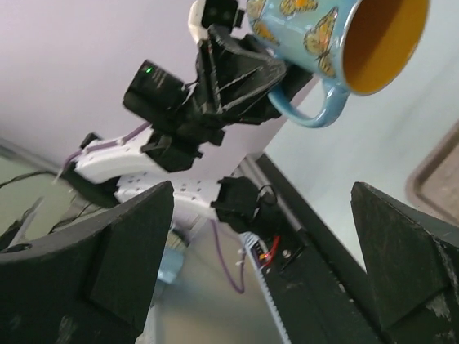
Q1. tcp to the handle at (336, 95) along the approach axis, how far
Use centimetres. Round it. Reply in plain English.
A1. In the pointing direction, the distance still to close between the jaws and the handle at (336, 95) is 9 centimetres.

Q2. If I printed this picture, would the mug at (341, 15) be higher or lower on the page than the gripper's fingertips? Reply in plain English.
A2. The mug at (341, 15) is higher in the picture.

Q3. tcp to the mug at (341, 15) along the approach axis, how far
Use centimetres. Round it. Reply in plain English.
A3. In the pointing direction, the distance still to close between the jaws and the mug at (341, 15) is 9 centimetres.

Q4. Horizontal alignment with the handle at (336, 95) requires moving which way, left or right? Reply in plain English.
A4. The handle at (336, 95) is positioned to the gripper's right.

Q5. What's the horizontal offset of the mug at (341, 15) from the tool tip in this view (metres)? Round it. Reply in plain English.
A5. To line the gripper up with the mug at (341, 15), it needs to move 0.04 metres to the right.

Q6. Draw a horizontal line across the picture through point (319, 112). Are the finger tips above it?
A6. No.

